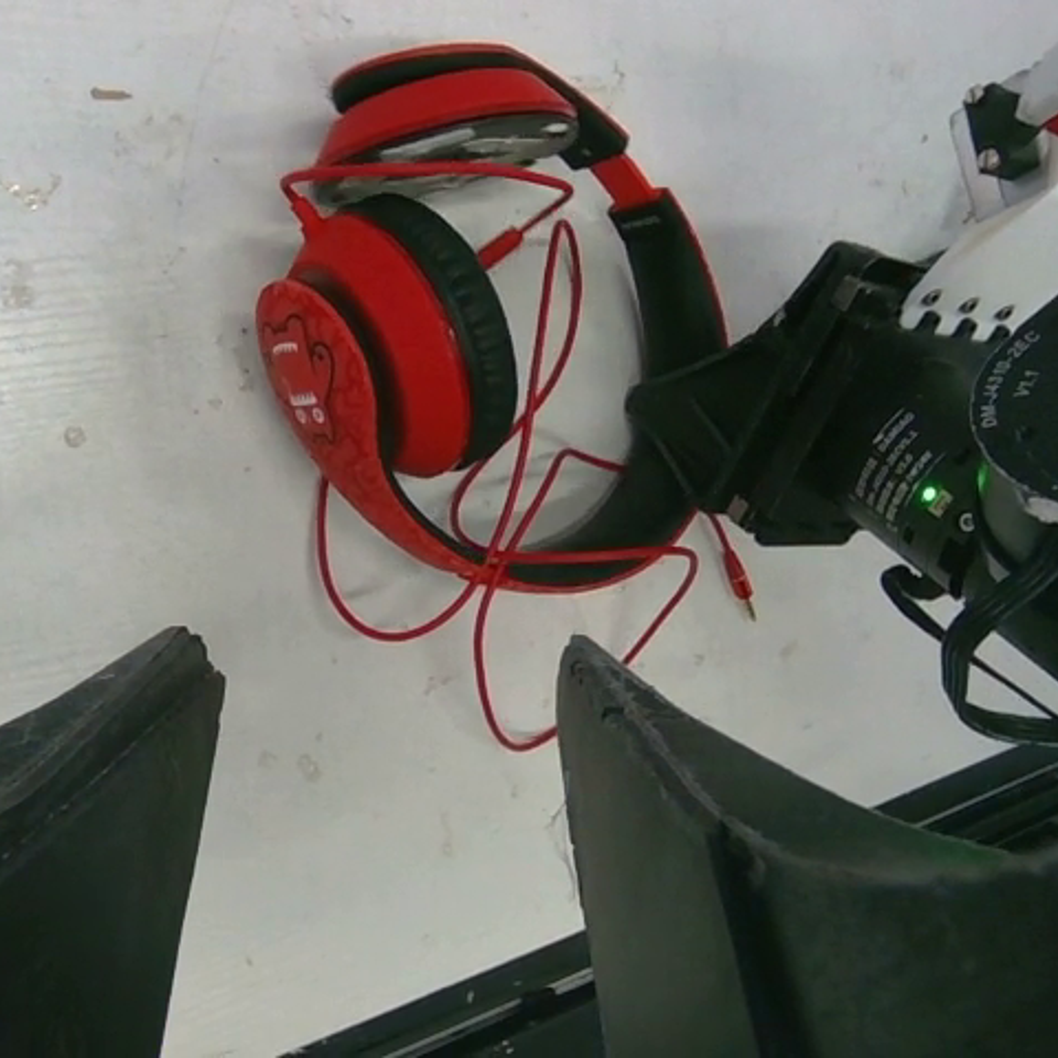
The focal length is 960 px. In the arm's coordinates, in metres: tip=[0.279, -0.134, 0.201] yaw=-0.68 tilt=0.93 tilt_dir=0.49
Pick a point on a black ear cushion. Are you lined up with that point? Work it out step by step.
Black ear cushion: at (400, 214)
Where the gripper would land if lowered straight down: (138, 560)
Error right in the image ≈ 0.065 m
Error up in the image ≈ 0.107 m
Image right, in the arm's axes = (cos(yaw), sin(yaw)) = (cos(-0.68), sin(-0.68)) = (0.778, -0.629)
Image up, in the arm's axes = (-sin(yaw), cos(yaw)) = (0.629, 0.778)
Move = error right × image right + error up × image up = 0.065 × (0.778, -0.629) + 0.107 × (0.629, 0.778) = (0.118, 0.042) m
Target = tip + move = (0.279, -0.134) + (0.118, 0.042) = (0.397, -0.092) m
Distance to move = √(0.118² + 0.042²) = 0.125 m
Lined up (within 0.02 m)? 0.125 ≥ 0.02, so no
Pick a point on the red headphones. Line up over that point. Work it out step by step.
Red headphones: at (380, 320)
Where the gripper would land if lowered straight down: (138, 560)
Error right in the image ≈ 0.058 m
Error up in the image ≈ 0.074 m
Image right, in the arm's axes = (cos(yaw), sin(yaw)) = (cos(-0.68), sin(-0.68)) = (0.778, -0.629)
Image up, in the arm's axes = (-sin(yaw), cos(yaw)) = (0.629, 0.778)
Move = error right × image right + error up × image up = 0.058 × (0.778, -0.629) + 0.074 × (0.629, 0.778) = (0.092, 0.021) m
Target = tip + move = (0.279, -0.134) + (0.092, 0.021) = (0.371, -0.113) m
Distance to move = √(0.092² + 0.021²) = 0.094 m
Already lined up (within 0.02 m)? 0.094 ≥ 0.02, so no
